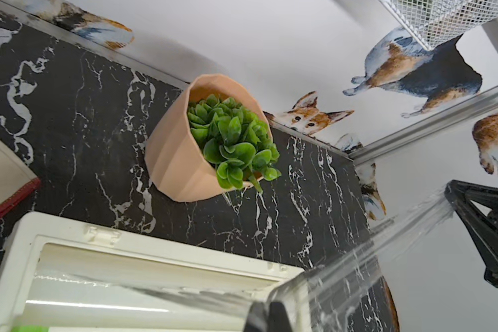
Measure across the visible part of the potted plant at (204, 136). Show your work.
Actual size ≈ 15.3 cm
Opposite edges: (146, 146), (269, 127)
Size in pixels = sqrt((269 - 146)^2 + (146 - 127)^2) = 124 px
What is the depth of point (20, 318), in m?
0.236
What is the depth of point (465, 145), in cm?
73.9
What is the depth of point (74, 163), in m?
0.371
